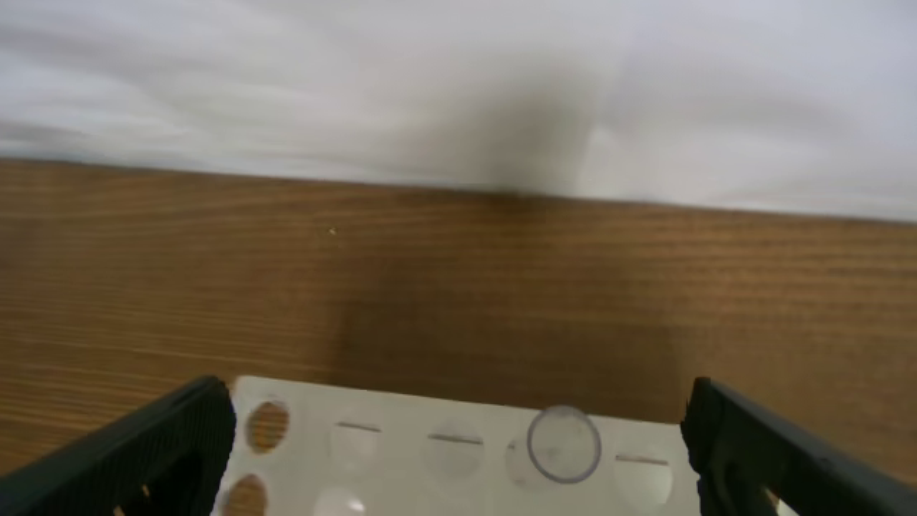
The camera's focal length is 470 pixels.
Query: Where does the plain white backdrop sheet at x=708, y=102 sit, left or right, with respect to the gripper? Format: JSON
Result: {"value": "right"}
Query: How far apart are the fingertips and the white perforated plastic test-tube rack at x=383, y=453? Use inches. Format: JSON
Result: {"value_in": 2.5}
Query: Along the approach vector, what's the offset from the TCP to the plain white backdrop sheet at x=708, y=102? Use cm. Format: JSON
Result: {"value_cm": 16.6}
